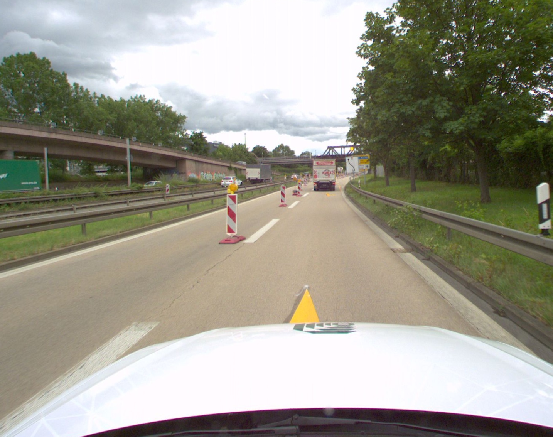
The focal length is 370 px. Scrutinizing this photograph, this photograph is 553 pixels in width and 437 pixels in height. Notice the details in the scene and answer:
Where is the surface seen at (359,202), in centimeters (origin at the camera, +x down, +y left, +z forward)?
(-100, -519, 2252)

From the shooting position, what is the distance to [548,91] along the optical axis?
11.6 m

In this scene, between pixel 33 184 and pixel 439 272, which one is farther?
pixel 33 184

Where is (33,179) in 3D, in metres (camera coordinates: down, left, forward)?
(-3.70, 21.70, 36.63)

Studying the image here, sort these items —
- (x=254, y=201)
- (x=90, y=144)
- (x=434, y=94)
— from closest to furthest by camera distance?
(x=434, y=94) < (x=254, y=201) < (x=90, y=144)

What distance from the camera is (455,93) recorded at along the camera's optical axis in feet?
43.7

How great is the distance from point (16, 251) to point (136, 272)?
3.47 m

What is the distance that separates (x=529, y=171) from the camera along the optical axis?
17.8m

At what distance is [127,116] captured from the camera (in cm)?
7914

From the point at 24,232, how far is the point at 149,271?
12.1 feet

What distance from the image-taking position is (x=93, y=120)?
227 ft

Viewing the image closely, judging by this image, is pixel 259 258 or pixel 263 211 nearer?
pixel 259 258

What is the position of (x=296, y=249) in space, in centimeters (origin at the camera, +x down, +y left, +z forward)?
(69, -52, 881)

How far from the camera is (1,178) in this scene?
111 ft

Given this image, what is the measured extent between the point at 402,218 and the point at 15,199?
26862 mm

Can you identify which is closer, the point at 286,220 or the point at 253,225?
the point at 253,225

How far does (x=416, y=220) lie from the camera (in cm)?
979

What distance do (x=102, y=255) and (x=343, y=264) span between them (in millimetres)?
5350

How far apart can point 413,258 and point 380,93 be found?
6.52 m

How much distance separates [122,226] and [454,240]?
395 inches

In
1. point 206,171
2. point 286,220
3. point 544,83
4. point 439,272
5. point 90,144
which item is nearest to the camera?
point 439,272

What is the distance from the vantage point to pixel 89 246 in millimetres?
10275

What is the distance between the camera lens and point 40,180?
37293mm
